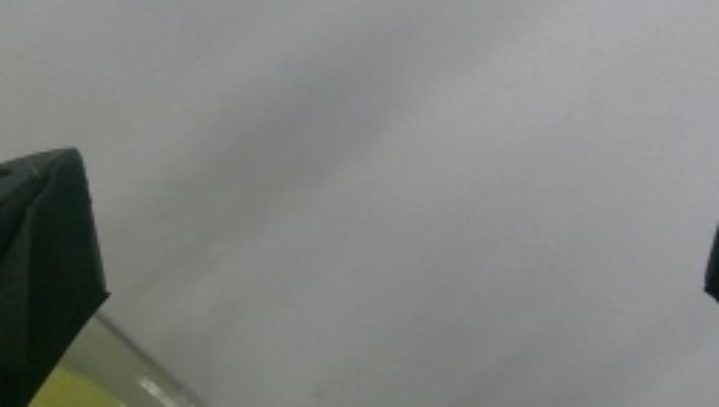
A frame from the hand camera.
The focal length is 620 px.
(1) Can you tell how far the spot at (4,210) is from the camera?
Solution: ~7.0 cm.
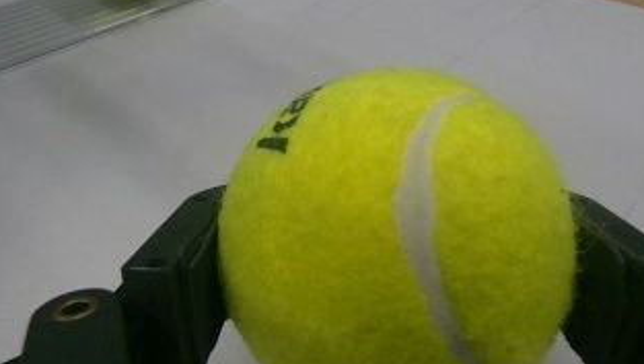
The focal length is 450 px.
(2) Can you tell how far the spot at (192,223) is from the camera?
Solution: ~8.5 cm.
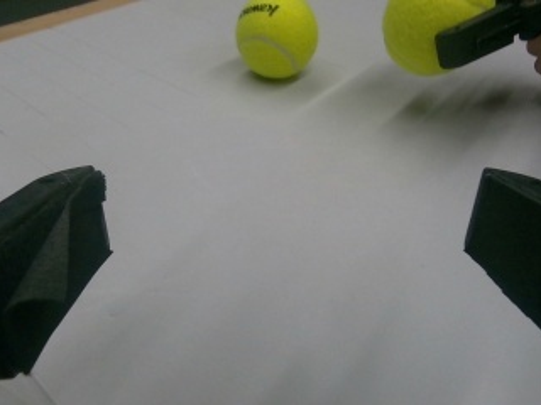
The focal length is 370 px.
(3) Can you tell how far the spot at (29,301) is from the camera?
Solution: ~6.2 cm.
